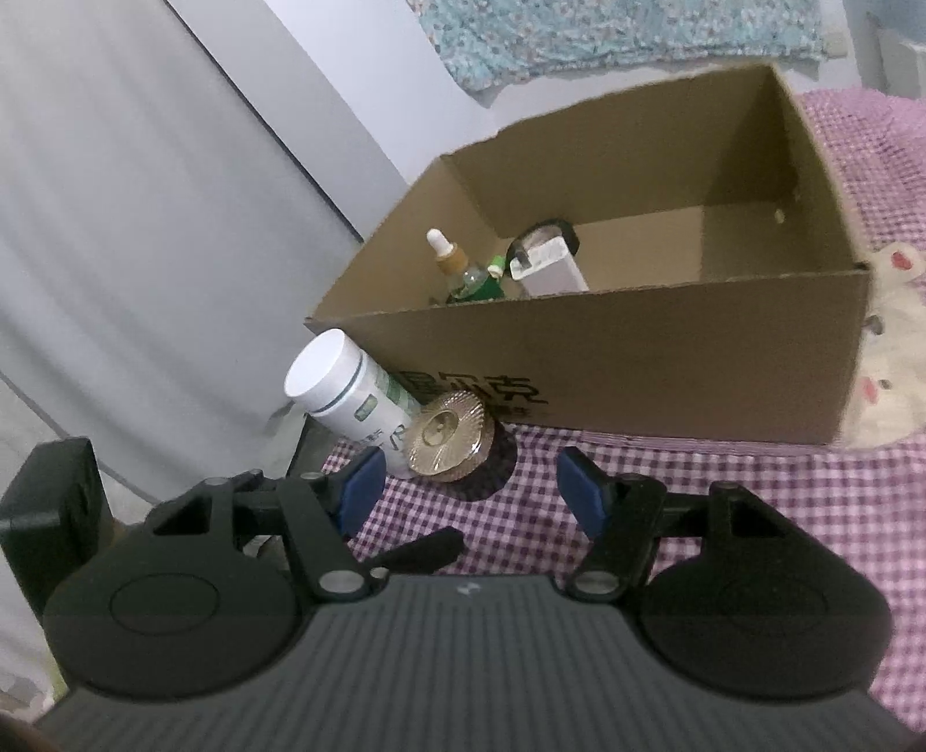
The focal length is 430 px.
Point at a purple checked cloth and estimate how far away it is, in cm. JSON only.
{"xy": [538, 536], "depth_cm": 23.2}
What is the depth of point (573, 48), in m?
1.024
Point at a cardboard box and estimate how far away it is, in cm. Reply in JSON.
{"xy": [718, 322], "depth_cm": 13.3}
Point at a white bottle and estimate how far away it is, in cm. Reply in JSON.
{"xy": [342, 387], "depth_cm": 23.8}
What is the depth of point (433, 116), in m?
1.153
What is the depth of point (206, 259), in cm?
101.8
